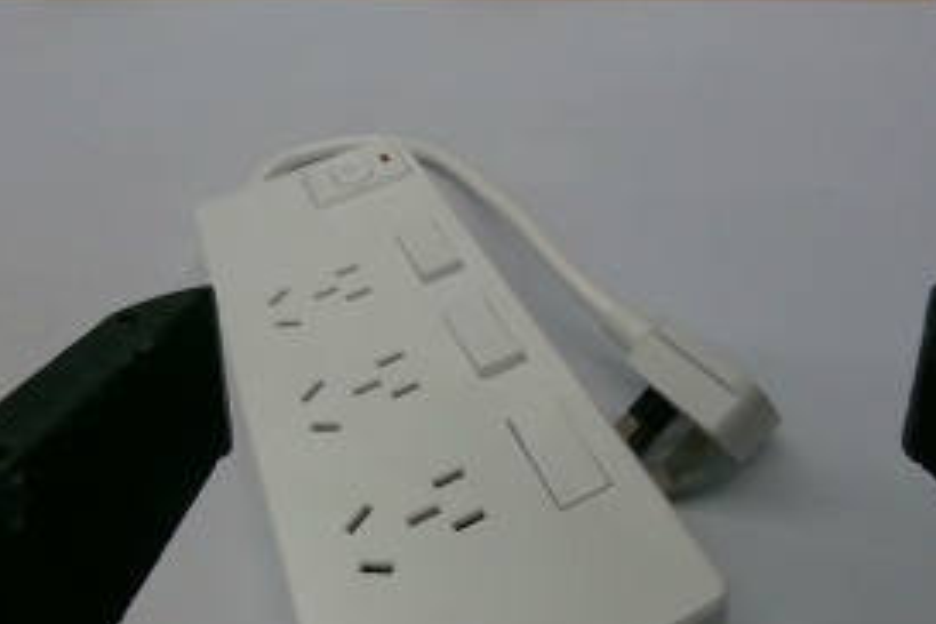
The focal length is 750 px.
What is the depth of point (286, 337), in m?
0.22
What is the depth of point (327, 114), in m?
0.37
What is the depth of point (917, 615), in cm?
16.8
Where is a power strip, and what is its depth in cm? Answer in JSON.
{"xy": [488, 550], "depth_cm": 16.6}
